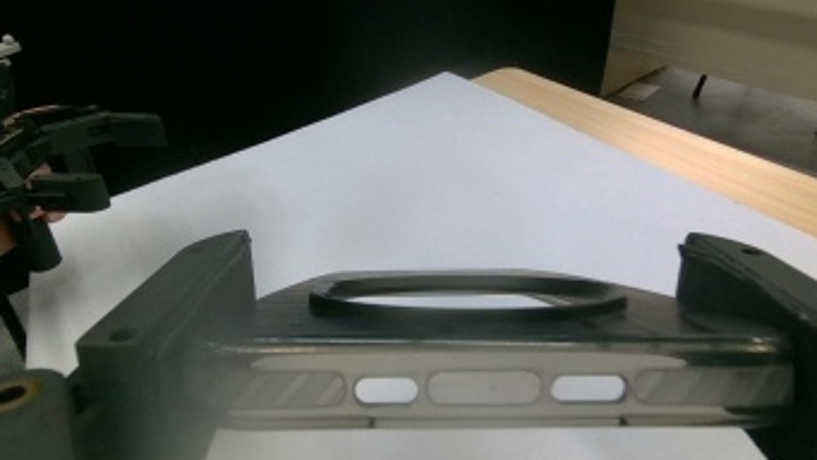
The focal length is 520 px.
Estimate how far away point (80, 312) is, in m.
0.40
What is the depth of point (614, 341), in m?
0.07
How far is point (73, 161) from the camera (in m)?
0.39
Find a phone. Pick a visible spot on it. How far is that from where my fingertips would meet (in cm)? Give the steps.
Where the fingertips would meet: pixel (456, 254), depth: about 11.2 cm
Phone: pixel (473, 374), depth: about 6.9 cm
Ahead = object depth - fingertip depth = 6.9 - 11.2 = -4.3 cm
Right of the fingertips: about -0.1 cm
Down from the fingertips: about 1.3 cm
Distance = sqrt(ahead^2 + right^2 + down^2) = sqrt((-4.3)^2 + (-0.1)^2 + 1.3^2) = 4.5 cm
